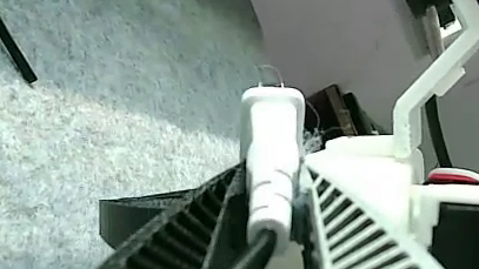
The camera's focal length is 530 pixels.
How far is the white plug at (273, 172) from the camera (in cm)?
12.2
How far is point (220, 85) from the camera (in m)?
0.464
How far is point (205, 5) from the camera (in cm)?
53.0
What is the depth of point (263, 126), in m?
0.124
